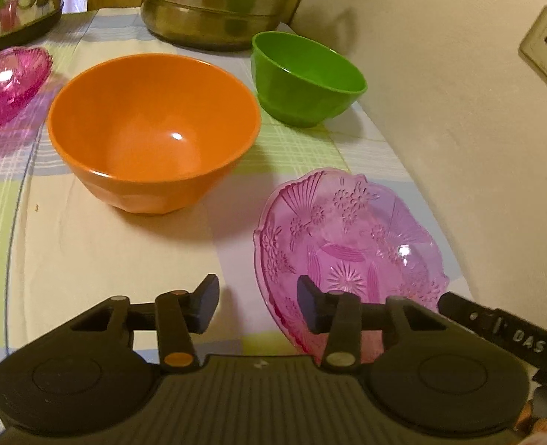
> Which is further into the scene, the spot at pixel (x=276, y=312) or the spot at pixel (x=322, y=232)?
the spot at pixel (x=322, y=232)
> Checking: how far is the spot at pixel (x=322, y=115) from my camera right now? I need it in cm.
29.2 centimeters
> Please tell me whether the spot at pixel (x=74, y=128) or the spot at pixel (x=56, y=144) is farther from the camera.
the spot at pixel (x=74, y=128)
